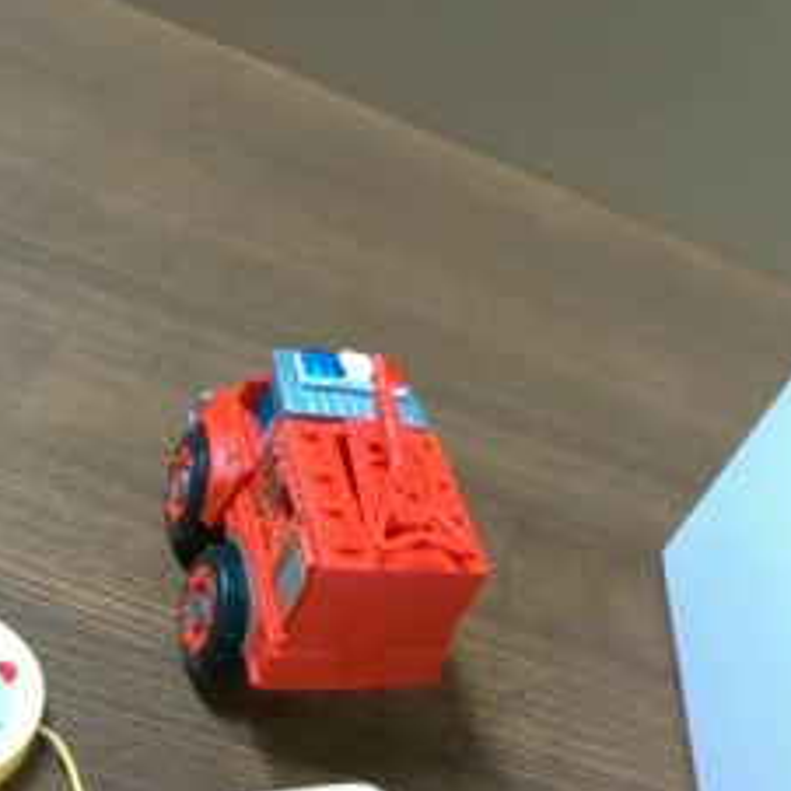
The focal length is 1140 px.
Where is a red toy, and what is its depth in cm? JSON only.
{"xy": [320, 523], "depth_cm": 25.7}
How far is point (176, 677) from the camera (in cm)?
28.8
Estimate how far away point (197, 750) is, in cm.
27.4
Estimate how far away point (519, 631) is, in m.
0.351
